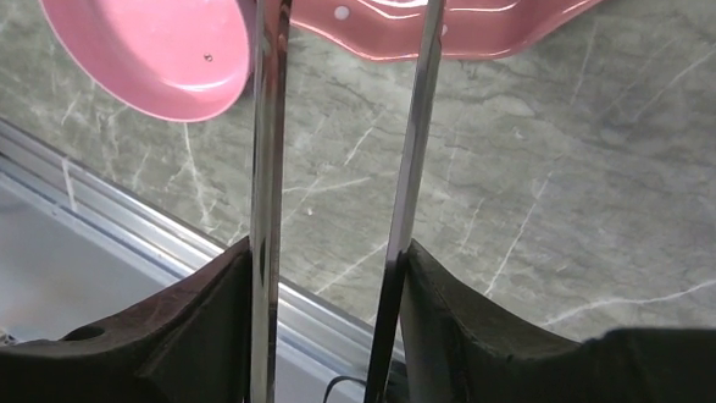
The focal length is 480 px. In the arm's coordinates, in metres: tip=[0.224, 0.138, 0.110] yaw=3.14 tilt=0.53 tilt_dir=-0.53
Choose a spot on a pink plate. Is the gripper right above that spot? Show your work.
Pink plate: at (145, 3)
Where the gripper would land: (433, 114)
Offset right in the image ≈ -0.154 m
Offset up in the image ≈ 0.038 m
Image right, in the arm's axes = (cos(yaw), sin(yaw)) = (cos(3.14), sin(3.14)) = (-1.000, 0.002)
Image up, in the arm's axes = (-sin(yaw), cos(yaw)) = (-0.002, -1.000)
Move = offset right × image right + offset up × image up = -0.154 × (-1.000, 0.002) + 0.038 × (-0.002, -1.000) = (0.154, -0.038) m
New position = tip + move = (0.224, 0.138) + (0.154, -0.038) = (0.378, 0.100) m
Length of the move = √(0.154² + (-0.038)²) = 0.159 m
Lined up (within 0.02 m)? 0.159 ≥ 0.02, so no
